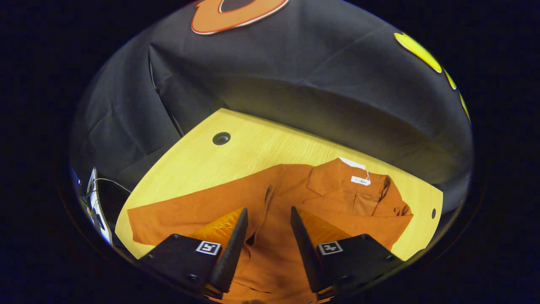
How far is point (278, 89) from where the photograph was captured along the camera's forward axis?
0.267 m

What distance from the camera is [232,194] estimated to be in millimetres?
258

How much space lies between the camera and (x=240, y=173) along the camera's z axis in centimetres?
30.1

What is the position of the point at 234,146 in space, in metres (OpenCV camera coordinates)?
(-0.097, -0.027, 0.356)

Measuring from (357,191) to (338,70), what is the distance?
0.942 ft

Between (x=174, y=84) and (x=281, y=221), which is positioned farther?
(x=174, y=84)

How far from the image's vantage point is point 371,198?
9.61 inches

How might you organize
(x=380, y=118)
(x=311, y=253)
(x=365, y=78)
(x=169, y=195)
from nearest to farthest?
(x=311, y=253) < (x=365, y=78) < (x=380, y=118) < (x=169, y=195)

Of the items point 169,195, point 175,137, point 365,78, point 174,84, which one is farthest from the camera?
point 175,137

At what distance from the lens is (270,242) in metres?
0.199

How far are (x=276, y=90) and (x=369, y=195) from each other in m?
0.352

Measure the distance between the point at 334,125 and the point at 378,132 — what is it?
11.5cm

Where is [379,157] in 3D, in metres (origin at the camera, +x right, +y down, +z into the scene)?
(0.323, 0.008, 0.310)

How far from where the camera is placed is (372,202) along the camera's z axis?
23.8cm

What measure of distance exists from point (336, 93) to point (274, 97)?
0.149 meters

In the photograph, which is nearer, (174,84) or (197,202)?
(197,202)

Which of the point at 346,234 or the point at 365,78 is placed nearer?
the point at 346,234

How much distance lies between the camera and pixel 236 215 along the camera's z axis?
0.417ft

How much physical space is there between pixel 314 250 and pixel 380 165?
1.272 ft

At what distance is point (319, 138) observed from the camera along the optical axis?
0.381 m

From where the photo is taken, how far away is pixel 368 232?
18.5 centimetres

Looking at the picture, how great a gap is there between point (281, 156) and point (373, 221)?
0.290 metres

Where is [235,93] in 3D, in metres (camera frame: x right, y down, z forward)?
(-0.103, -0.202, 0.346)
